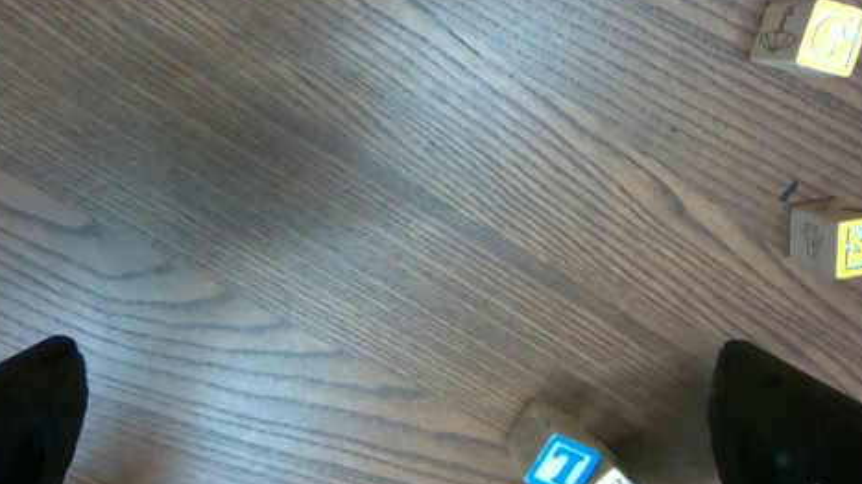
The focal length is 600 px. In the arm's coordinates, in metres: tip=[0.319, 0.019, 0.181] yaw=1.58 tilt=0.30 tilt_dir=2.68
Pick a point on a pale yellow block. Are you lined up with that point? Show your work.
Pale yellow block: at (840, 235)
Going straight down, the gripper lands at: (332, 156)
Offset right in the image ≈ 0.246 m
Offset up in the image ≈ -0.036 m
Image right, in the arm's axes = (cos(yaw), sin(yaw)) = (cos(1.58), sin(1.58)) = (-0.009, 1.000)
Image up, in the arm's axes = (-sin(yaw), cos(yaw)) = (-1.000, -0.009)
Move = offset right * image right + offset up * image up = 0.246 * (-0.009, 1.000) + (-0.036) * (-1.000, -0.009) = (0.034, 0.246) m
Target = tip + move = (0.319, 0.019) + (0.034, 0.246) = (0.353, 0.265) m
Length of the move = sqrt(0.034^2 + 0.246^2) = 0.248 m
Lined up (within 0.02 m)? 0.248 >= 0.02, so no
